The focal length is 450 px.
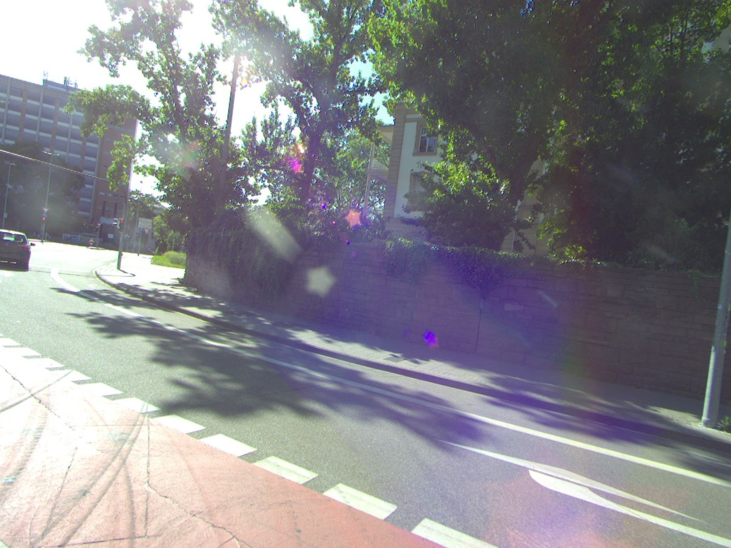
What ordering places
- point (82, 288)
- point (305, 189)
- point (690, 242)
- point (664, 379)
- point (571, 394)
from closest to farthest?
point (571, 394), point (664, 379), point (690, 242), point (82, 288), point (305, 189)

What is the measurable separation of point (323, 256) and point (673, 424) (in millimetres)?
9493

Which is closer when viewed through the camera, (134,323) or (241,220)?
(134,323)

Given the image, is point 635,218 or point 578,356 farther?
point 635,218

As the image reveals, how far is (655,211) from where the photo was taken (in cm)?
1111

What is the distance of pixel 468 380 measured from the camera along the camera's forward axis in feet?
26.9

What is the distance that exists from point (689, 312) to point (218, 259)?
15.2m

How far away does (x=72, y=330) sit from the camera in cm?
821

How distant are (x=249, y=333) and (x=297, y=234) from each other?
4079 millimetres

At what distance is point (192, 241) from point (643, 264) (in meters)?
18.1

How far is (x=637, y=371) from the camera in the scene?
9.16 meters

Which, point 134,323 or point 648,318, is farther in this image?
point 134,323

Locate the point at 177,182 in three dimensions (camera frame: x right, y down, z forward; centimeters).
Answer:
(-964, -449, 2330)

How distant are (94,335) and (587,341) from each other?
974 cm

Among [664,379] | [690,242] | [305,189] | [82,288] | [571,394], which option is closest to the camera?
[571,394]

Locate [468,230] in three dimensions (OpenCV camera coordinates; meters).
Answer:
(3.19, -1.29, 14.07)

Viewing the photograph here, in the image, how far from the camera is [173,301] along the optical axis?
15.1 m

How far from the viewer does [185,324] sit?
36.7ft

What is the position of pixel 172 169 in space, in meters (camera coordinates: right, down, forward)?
(-10.93, -5.69, 25.81)

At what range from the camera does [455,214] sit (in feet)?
48.0

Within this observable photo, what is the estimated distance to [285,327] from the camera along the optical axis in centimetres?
1202

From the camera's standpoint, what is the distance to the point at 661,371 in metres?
8.99

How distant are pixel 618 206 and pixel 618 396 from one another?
478cm
